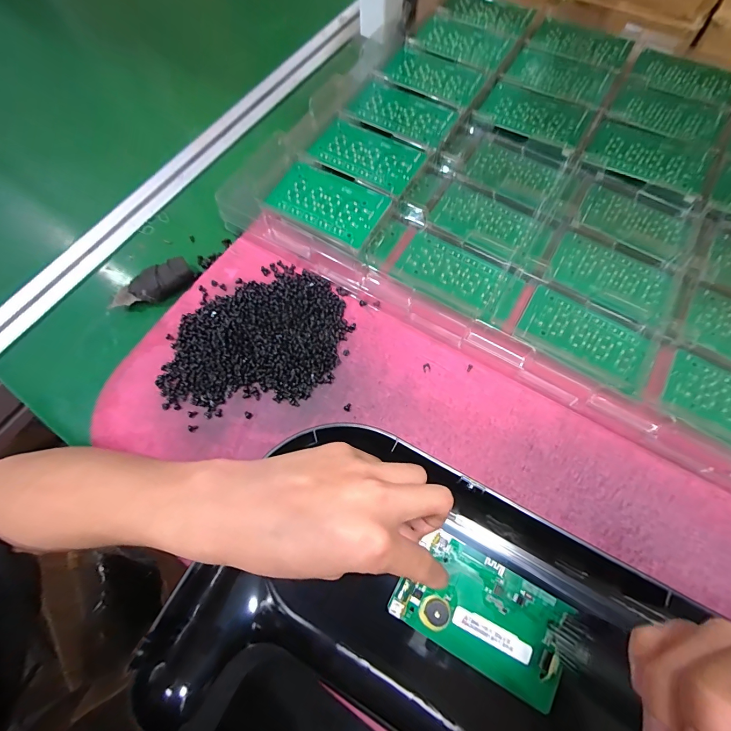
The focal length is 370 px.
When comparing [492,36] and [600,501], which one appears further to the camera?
[492,36]

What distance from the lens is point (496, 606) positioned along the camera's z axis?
0.238 m

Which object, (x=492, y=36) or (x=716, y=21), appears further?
(x=716, y=21)

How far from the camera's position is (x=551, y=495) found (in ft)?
0.890

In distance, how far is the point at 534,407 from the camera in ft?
0.967

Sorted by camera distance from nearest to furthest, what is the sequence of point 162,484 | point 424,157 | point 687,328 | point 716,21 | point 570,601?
1. point 162,484
2. point 570,601
3. point 687,328
4. point 424,157
5. point 716,21

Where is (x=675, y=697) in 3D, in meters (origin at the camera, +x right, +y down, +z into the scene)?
(0.098, 0.105, 0.118)

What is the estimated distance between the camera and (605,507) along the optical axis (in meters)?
0.268

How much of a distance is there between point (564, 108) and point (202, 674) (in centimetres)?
56.7

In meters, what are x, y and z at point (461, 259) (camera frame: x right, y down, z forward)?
(0.086, -0.095, 0.333)

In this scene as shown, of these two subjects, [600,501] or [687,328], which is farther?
[687,328]

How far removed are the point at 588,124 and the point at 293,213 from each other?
31.0 cm

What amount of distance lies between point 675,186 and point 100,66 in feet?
3.586

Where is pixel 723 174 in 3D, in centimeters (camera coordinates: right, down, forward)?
(33.4, -17.9, 34.9)

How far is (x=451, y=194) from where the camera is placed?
0.361 meters

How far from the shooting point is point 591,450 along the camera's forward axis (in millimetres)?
280

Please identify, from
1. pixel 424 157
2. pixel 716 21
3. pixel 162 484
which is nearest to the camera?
pixel 162 484

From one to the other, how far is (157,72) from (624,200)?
3.650ft

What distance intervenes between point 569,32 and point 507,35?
0.241 feet

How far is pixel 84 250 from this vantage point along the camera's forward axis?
37.2 cm

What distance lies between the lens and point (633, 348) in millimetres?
300

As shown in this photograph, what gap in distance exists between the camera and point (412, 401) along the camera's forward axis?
298 mm

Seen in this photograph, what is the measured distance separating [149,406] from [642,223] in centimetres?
46.4
